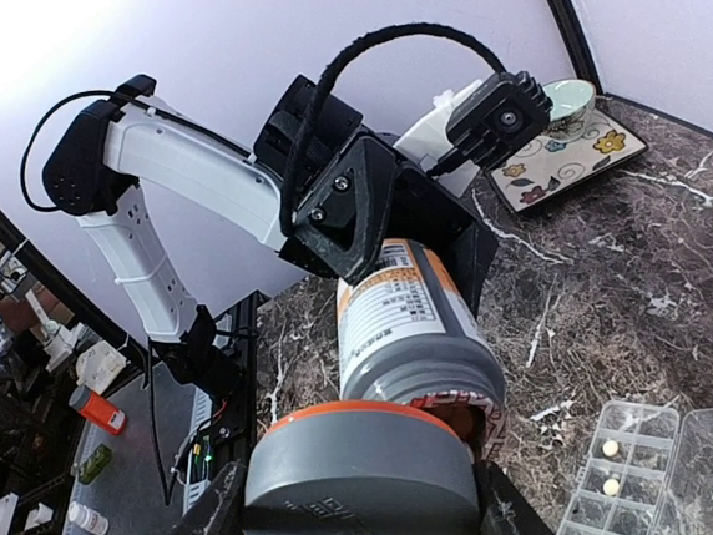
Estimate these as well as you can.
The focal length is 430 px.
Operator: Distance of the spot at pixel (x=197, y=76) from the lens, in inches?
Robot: Close to 22.1 inches.
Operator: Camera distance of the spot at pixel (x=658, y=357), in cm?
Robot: About 29.4 centimetres.
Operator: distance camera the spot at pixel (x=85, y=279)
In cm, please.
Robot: The depth is 68.7 centimetres.
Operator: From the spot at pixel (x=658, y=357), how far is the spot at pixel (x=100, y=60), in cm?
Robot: Just about 78.0 centimetres.
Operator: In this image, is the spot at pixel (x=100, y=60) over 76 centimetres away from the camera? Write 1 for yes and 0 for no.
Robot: 0
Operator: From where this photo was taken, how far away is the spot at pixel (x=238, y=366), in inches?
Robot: It's about 23.4 inches away.
